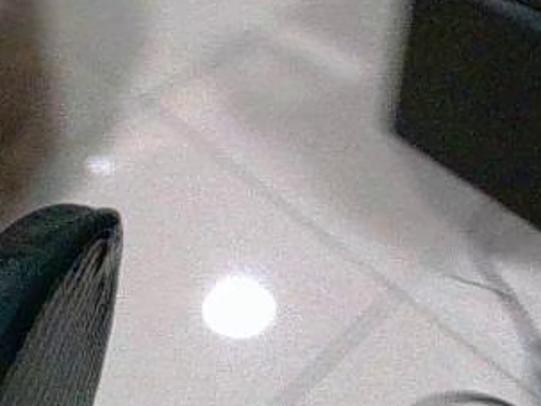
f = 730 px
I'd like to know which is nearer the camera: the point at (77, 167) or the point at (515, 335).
The point at (515, 335)
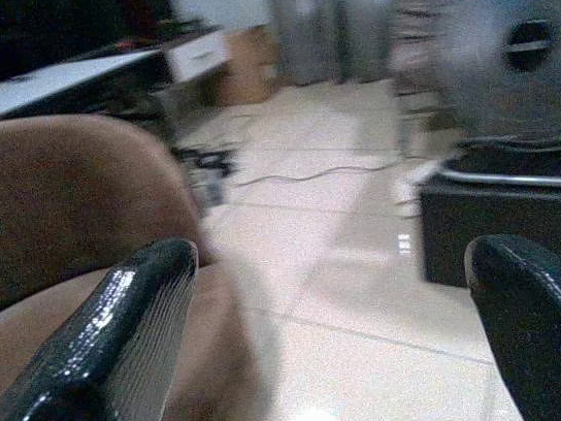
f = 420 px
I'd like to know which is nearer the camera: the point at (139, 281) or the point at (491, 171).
The point at (139, 281)
